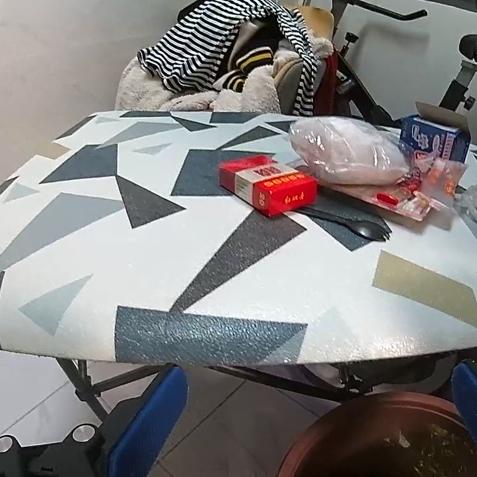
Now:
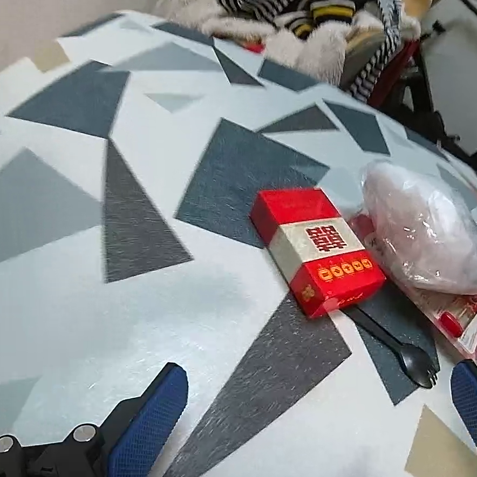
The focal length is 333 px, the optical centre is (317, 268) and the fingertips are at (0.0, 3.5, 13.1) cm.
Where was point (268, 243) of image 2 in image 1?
[233, 190]
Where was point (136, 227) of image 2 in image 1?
[146, 204]
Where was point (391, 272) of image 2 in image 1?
[322, 179]
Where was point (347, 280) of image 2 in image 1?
[285, 184]
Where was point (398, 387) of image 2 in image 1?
[352, 242]
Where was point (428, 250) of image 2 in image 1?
[335, 148]
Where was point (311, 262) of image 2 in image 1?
[258, 182]
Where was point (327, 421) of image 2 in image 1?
[294, 263]
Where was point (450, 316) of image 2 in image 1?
[384, 194]
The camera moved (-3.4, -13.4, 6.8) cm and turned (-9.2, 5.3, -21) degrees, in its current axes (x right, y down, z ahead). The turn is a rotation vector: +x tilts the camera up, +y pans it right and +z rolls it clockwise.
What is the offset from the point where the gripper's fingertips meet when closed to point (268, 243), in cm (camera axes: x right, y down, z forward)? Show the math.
In image 1: (233, 190)
Lens distortion: small
Corrected for the turn = (233, 190) rotated by (9.2, -5.3, 21) degrees = (241, 96)
Disparity in y = 96 - 243 = -147 px
Pixels from centre = 96 - 268 = -172 px
Depth = (focal length · move down - pixels from centre · move ahead) / disparity = (333 · (-13.4) - (-172) · 6.8) / (-147) = (-4462.2 - (-1169.6)) / (-147) = -3292.6 / (-147) = 22.4 cm
Right of the camera = (x - centre x) · depth / focal length = (268 - 317) · 22.4 / 333 = -3.3 cm
Down from the camera = (y - centre y) · depth / focal length = (243 - 268) · 22.4 / 333 = -1.7 cm
From the fingertips = (right, down, depth) - fingertips = (-3.3, -1.7, 22.4) - (0.0, 3.5, 13.1) = (-3.3, -5.2, 9.3) cm
Would closing now pinch that exact spot? no
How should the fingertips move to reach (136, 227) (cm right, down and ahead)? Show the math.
In image 1: (146, 204)
Lens distortion: too large to triangulate
Estimated depth ≈ 17.8 cm
Right of the camera ≈ -10.9 cm
Down from the camera ≈ -2.5 cm
From the fingertips = (right, down, depth) - fingertips = (-10.9, -2.5, 17.8) - (0.0, 3.5, 13.1) = (-10.9, -6.0, 4.7) cm
Would closing now pinch that exact spot? no
